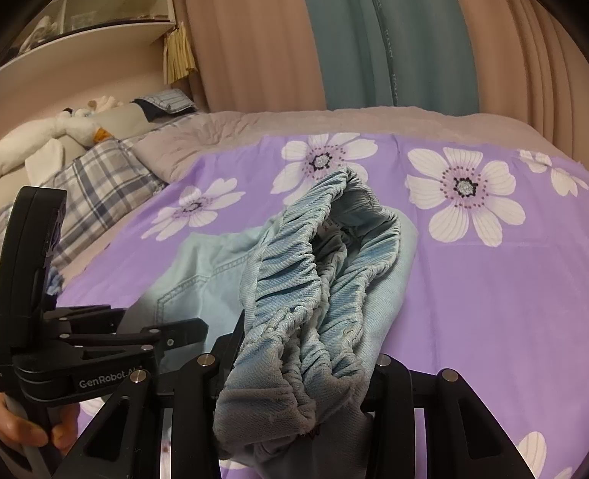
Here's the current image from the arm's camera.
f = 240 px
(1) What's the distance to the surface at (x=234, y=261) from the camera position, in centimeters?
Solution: Around 18.6 cm
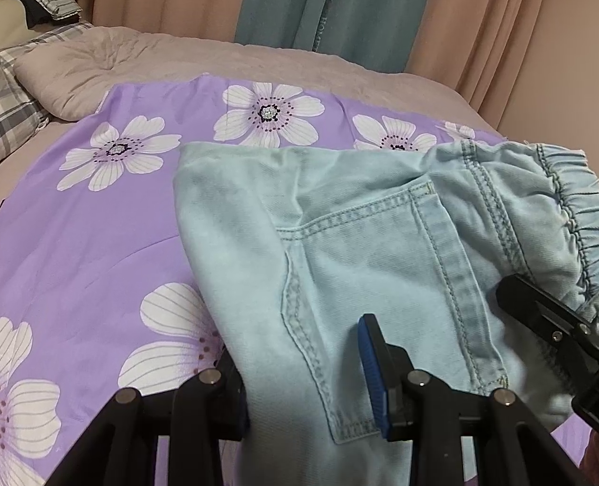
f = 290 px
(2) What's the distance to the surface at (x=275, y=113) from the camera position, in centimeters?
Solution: Around 57.2 cm
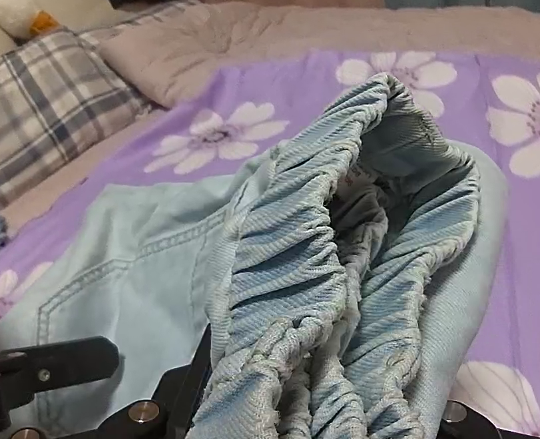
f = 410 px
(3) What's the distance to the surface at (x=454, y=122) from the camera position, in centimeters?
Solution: Around 54.2 cm
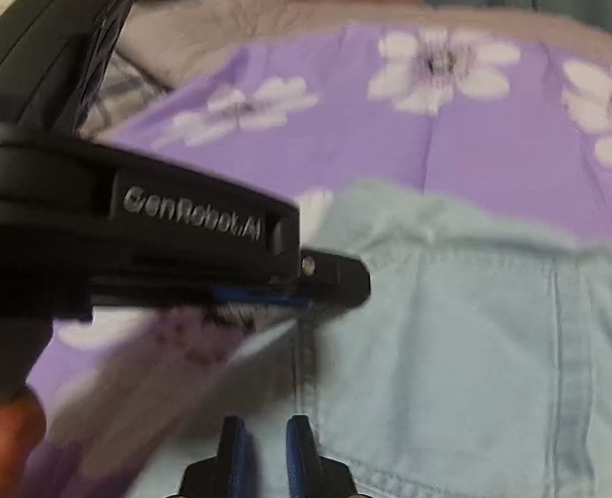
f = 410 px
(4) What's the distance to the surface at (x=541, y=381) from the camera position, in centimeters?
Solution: Around 12.0 cm
